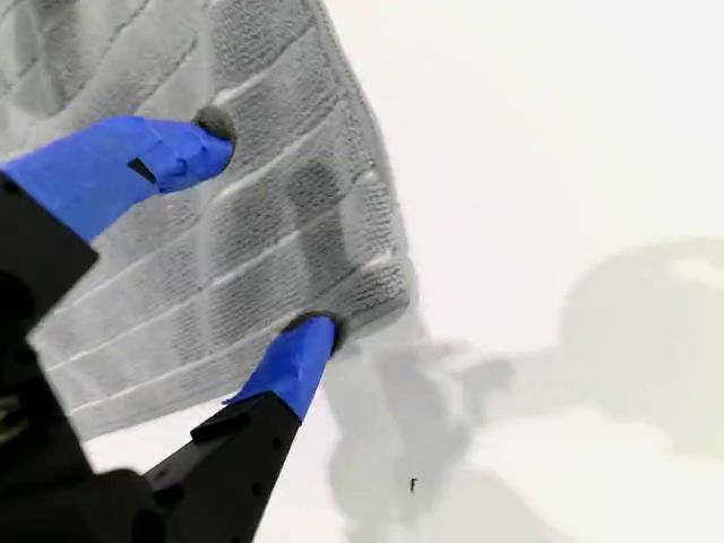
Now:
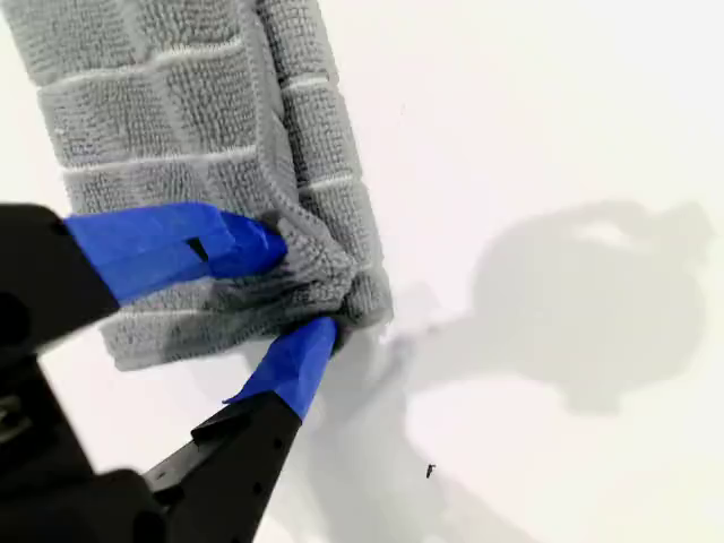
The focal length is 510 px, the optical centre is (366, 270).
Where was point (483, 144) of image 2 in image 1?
[456, 205]
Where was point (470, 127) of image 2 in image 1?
[442, 192]
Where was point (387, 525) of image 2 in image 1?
out of view
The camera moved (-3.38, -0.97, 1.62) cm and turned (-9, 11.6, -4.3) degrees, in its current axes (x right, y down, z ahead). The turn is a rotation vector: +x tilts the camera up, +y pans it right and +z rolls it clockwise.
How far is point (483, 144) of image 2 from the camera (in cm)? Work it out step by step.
Same point in image 1: (456, 205)
Lens distortion: small
Without the rotation = (456, 205) rotated by (9, -11.6, 4.3) degrees = (361, 126)
Disparity in x = 361 - 483 = -122 px
Pixels from centre = 361 - 366 = -5 px
Depth = (focal length * move right - pixels from centre * move ahead) / disparity = (510 * (-3.38) - (-5) * 1.62) / (-122) = (-1723.8 - (-8.1)) / (-122) = -1715.7 / (-122) = 14.1 cm
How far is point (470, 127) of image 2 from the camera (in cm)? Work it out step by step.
Same point in image 1: (442, 192)
Lens distortion: small
Without the rotation = (442, 192) rotated by (9, -11.6, 4.3) degrees = (348, 111)
Disparity in x = 348 - 470 = -122 px
Pixels from centre = 348 - 366 = -18 px
Depth = (focal length * move right - pixels from centre * move ahead) / disparity = (510 * (-3.38) - (-18) * 1.62) / (-122) = (-1723.8 - (-29.16)) / (-122) = -1694.64 / (-122) = 13.9 cm
